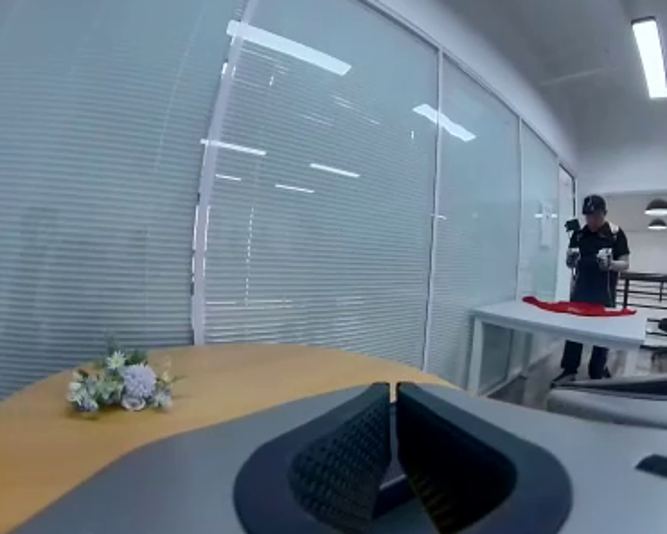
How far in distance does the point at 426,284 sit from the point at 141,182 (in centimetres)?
125.5

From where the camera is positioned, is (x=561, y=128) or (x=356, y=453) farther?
(x=561, y=128)

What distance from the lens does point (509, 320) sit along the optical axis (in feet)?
4.249

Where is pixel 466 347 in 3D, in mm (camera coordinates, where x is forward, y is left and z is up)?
(1547, -822, -526)

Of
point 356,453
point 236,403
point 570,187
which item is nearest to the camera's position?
point 356,453

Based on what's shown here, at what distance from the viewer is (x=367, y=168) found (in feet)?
3.653

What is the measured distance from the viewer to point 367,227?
113.4 cm

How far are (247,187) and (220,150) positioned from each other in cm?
15.3

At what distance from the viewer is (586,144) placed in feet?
8.856

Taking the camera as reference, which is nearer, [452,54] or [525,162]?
[452,54]

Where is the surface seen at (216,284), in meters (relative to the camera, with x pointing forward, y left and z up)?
(0.884, 0.381, -0.059)

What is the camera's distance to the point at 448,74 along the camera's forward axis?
1325mm

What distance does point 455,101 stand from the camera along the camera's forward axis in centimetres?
136.3

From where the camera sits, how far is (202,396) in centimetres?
51.7

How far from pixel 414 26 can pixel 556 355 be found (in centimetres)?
330.9

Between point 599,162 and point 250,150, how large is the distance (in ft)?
14.786

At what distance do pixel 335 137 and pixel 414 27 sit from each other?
0.908 metres

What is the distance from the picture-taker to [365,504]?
0.083 m

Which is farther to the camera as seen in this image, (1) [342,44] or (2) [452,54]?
(2) [452,54]

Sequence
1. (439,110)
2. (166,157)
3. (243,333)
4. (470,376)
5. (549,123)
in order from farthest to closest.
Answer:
(549,123)
(470,376)
(439,110)
(243,333)
(166,157)

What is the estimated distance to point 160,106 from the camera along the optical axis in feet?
2.434

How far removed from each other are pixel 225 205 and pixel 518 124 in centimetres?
229.6

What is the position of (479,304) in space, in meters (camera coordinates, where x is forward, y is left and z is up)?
(1.581, -0.929, -0.255)
